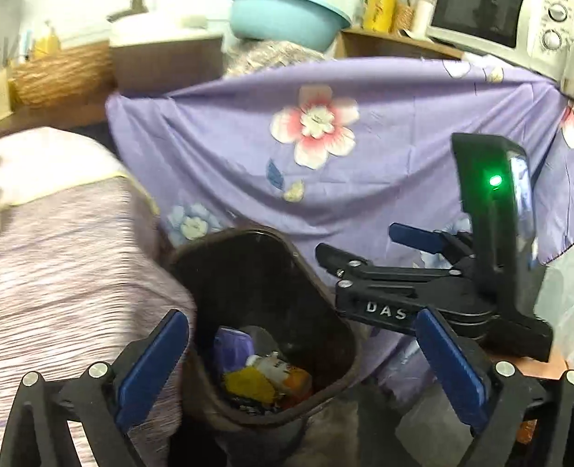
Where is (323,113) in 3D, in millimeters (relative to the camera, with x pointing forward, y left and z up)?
(487, -66, 221)

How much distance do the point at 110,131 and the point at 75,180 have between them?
31.2 cm

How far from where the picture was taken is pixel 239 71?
0.537m

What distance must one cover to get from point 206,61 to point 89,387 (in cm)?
62.9

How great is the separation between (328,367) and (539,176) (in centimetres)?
46.5

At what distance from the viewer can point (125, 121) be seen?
48.8 centimetres

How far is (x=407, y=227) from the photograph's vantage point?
24.7 cm

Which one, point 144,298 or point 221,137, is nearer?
point 144,298

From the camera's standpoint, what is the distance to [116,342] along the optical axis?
144 mm

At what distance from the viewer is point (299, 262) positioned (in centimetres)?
43.0

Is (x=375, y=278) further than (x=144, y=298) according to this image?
No

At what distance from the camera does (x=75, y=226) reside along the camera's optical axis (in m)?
0.206

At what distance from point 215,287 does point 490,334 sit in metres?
0.481

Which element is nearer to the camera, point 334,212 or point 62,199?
point 62,199

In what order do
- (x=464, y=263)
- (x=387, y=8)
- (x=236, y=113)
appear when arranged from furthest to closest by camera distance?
(x=387, y=8)
(x=236, y=113)
(x=464, y=263)

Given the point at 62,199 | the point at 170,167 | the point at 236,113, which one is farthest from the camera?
the point at 170,167

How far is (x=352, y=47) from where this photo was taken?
877mm

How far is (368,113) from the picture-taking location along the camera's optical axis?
45.5 cm

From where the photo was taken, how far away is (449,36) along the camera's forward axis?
52.7 cm

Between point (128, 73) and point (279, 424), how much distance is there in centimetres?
64.7

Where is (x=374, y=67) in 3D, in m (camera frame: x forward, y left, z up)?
(0.382, -0.137, 0.265)

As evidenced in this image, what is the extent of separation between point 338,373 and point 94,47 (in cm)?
82.3

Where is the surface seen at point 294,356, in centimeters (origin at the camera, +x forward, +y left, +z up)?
(55.9, -1.4, -25.9)
